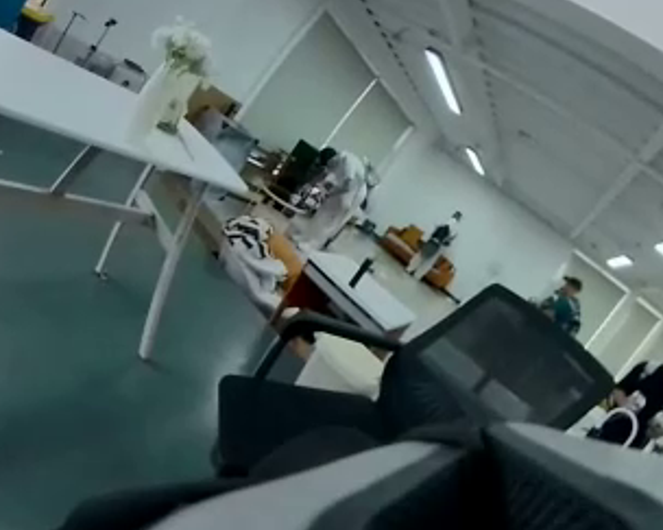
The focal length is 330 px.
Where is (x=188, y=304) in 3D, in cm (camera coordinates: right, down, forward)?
(-71.7, 18.8, 173.6)

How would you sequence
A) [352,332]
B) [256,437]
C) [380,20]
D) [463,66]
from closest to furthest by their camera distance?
1. [256,437]
2. [352,332]
3. [463,66]
4. [380,20]

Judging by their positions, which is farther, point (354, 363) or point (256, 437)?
point (354, 363)

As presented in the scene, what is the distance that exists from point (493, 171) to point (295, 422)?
5.255 metres

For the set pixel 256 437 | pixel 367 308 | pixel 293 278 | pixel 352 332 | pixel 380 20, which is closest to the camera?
pixel 256 437

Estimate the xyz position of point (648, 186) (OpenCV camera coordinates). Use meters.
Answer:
(2.983, -0.833, 2.149)

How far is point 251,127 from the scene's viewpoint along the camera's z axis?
4.459 metres

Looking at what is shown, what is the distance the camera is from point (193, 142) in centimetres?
112.0

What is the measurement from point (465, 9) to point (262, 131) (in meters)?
3.090

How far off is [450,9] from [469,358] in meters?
2.788

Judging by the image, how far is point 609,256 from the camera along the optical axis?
373.8 cm

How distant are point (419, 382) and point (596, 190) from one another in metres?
4.057

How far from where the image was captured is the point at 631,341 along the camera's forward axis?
3.568 metres

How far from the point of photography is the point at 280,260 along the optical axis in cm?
236.4

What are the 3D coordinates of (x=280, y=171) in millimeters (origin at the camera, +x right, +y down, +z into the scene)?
(-769, -1325, 4917)

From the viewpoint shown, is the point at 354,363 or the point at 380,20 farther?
the point at 380,20

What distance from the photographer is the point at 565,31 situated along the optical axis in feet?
5.207

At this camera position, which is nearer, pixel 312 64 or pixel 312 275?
pixel 312 275

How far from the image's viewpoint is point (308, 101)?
15.369 ft

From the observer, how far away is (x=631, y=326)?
3578 millimetres

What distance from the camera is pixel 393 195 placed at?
5.840 meters

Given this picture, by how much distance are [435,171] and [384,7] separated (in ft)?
9.303

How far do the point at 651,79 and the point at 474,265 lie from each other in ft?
13.094
